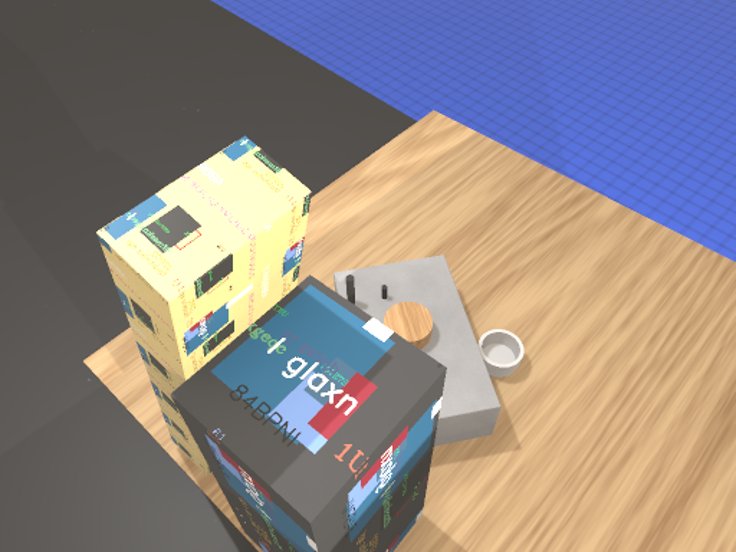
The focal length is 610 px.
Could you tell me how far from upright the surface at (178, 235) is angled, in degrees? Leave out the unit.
76

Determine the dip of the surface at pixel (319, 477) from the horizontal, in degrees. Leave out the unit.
0

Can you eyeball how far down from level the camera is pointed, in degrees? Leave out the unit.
50

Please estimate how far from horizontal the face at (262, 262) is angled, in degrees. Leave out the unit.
76

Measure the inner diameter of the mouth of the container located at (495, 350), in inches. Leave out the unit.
1

